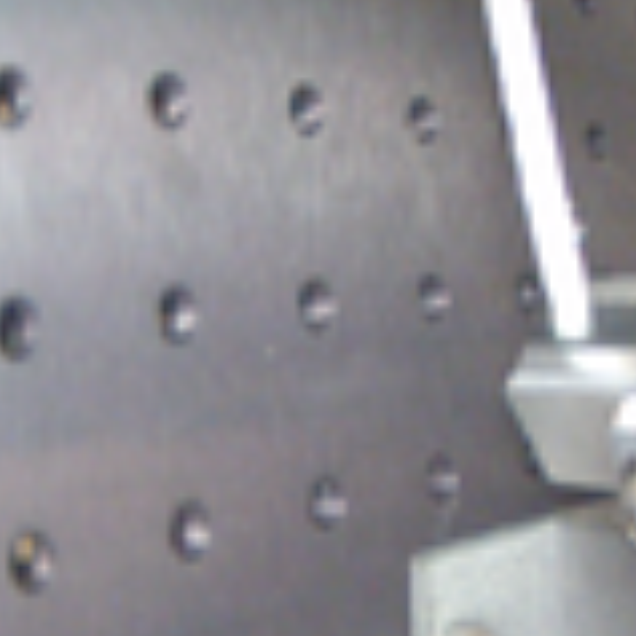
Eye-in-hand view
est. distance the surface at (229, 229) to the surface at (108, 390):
27 millimetres
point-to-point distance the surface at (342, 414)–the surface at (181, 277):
34 millimetres
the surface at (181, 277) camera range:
128 millimetres
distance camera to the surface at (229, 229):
133 millimetres
